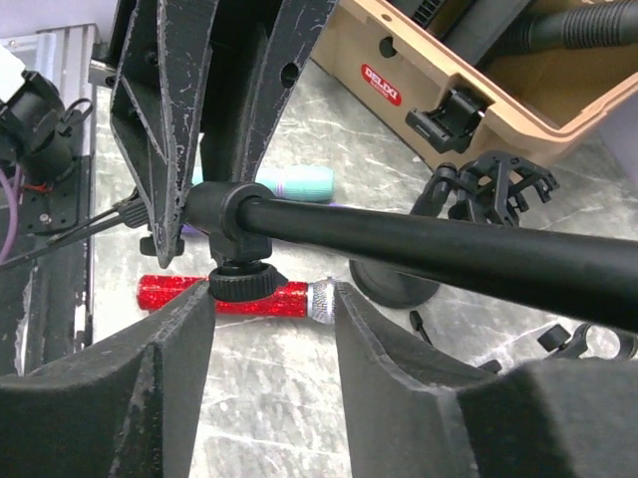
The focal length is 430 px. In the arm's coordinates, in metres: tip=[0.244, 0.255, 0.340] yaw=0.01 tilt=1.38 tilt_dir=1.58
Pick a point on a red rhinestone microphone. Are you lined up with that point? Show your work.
Red rhinestone microphone: pixel (301, 299)
Where the gripper would land if lowered vertically: (273, 291)
Offset right in the image ≈ 0.018 m
Offset up in the image ≈ 0.109 m
Image right, in the arm's axes = (cos(yaw), sin(yaw)) = (cos(0.01), sin(0.01)) = (1.000, 0.010)
Image up, in the arm's axes = (-sin(yaw), cos(yaw)) = (-0.010, 1.000)
Move = offset right * image right + offset up * image up = 0.018 * (1.000, 0.010) + 0.109 * (-0.010, 1.000) = (0.017, 0.109) m
Target = tip + move = (0.244, 0.255) + (0.017, 0.109) = (0.261, 0.364) m
Length of the move = sqrt(0.017^2 + 0.109^2) = 0.110 m
Lined up (within 0.02 m)? 0.110 >= 0.02, so no
